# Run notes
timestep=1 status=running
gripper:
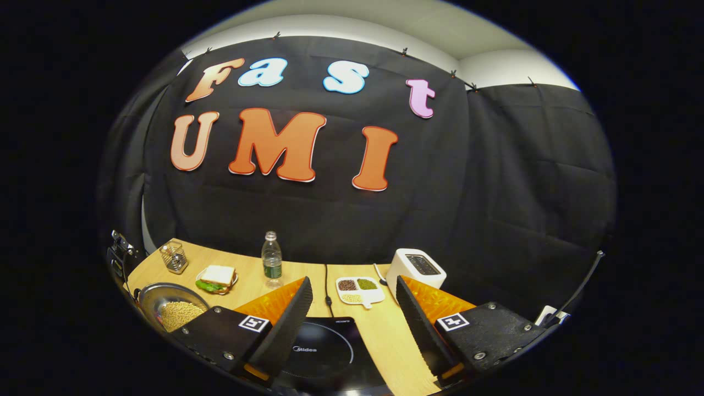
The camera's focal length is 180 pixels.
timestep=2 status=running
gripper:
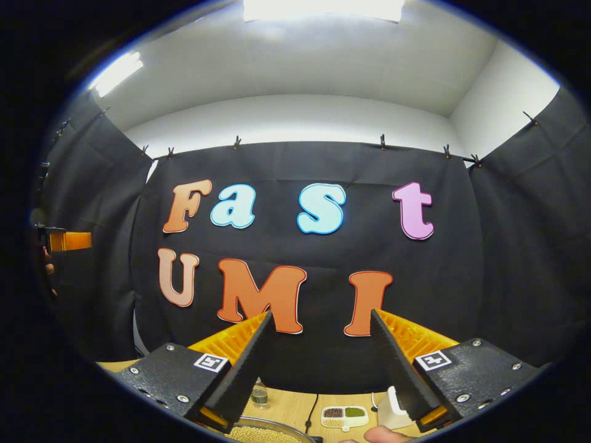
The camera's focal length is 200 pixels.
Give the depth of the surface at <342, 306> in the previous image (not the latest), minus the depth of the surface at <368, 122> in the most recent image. -125.9 centimetres
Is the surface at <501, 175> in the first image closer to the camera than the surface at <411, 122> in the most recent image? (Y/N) Y
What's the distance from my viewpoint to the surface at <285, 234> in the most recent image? 73.4 centimetres
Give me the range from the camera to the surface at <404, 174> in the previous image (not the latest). 69.4 centimetres
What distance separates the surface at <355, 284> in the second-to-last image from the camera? 51.1 centimetres
